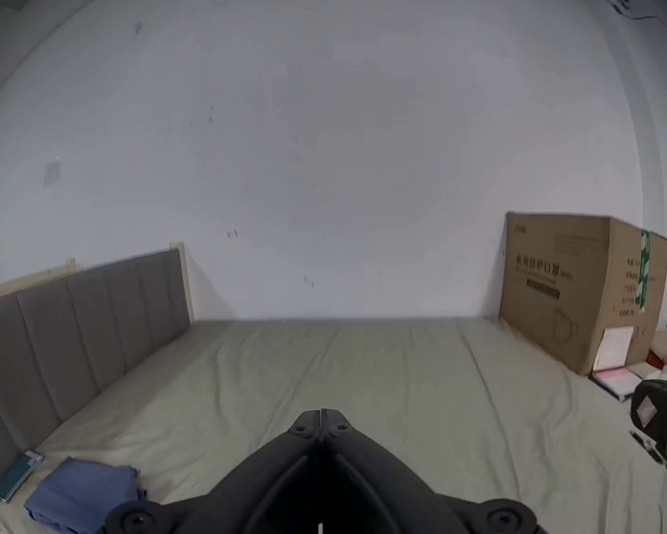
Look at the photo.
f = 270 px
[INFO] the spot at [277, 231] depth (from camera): 112.3 cm
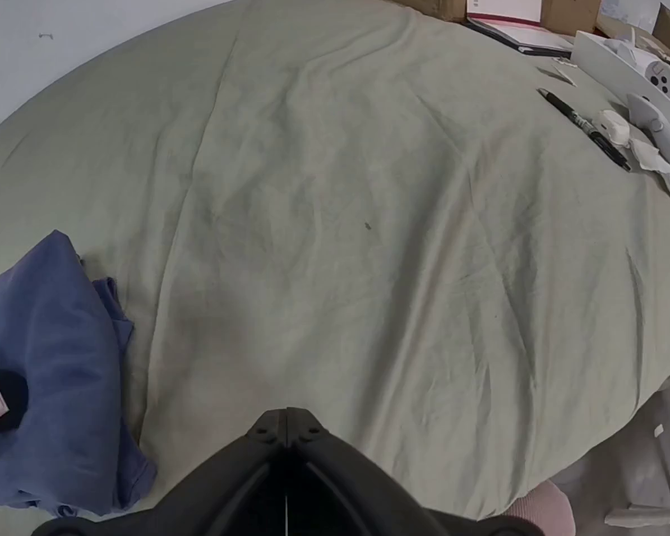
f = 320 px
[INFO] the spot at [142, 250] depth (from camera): 20.8 cm
